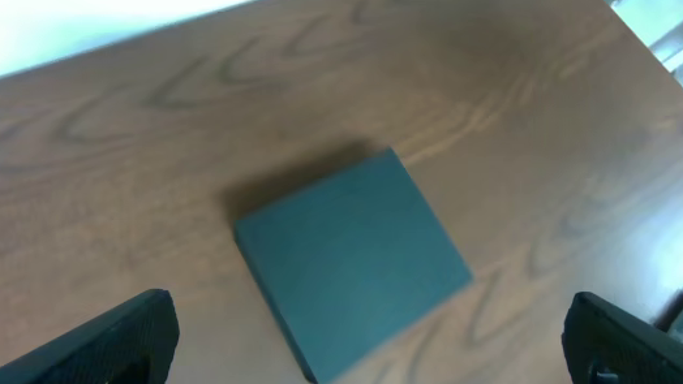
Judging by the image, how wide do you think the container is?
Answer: The container: about 207 millimetres.
